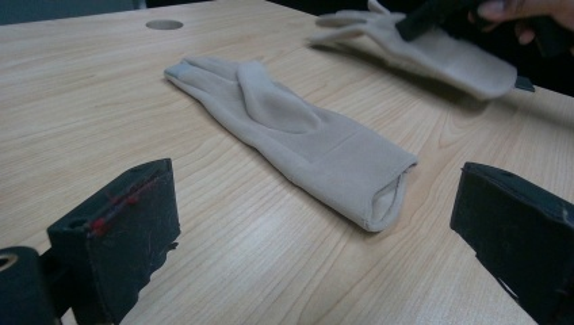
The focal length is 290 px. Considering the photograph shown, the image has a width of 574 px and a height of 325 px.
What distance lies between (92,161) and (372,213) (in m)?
0.177

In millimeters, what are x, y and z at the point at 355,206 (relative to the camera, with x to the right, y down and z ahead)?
(41, 26, 171)

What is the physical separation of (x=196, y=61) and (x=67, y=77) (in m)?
0.117

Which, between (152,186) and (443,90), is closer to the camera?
(152,186)

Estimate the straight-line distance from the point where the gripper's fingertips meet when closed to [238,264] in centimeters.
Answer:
6.1

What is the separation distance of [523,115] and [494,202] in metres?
0.295

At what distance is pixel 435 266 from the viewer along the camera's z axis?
0.151 metres

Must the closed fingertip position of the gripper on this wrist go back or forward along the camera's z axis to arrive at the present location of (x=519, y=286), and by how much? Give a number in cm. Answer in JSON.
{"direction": "back", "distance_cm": 4.1}

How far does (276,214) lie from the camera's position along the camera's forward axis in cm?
16.7

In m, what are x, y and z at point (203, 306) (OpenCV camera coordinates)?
(-0.035, 0.061, 0.124)

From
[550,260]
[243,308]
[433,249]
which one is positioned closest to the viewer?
[550,260]

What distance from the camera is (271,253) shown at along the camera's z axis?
0.482ft

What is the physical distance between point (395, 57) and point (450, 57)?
5.4 cm

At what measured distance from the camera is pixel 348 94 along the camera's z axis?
11.60 inches

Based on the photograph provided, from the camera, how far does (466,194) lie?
0.087m

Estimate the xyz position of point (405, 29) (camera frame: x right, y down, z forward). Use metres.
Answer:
(0.127, -0.141, 0.308)

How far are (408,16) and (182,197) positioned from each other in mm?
290

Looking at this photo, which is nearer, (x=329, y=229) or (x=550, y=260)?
(x=550, y=260)

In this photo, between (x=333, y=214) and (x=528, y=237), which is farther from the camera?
(x=333, y=214)

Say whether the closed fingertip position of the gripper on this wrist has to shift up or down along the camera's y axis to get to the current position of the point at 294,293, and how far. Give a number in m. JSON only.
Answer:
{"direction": "down", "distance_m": 0.053}

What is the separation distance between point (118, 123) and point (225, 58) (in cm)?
15.6

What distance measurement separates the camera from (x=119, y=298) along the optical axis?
64 millimetres

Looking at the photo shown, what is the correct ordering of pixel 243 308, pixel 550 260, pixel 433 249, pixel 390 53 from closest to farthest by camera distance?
pixel 550 260, pixel 243 308, pixel 433 249, pixel 390 53

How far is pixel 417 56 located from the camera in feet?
1.012

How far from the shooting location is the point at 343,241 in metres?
0.157

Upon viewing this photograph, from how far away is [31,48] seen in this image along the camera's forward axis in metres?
0.310

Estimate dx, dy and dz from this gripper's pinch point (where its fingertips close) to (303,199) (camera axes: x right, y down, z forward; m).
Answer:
(0.000, 0.016, 0.065)
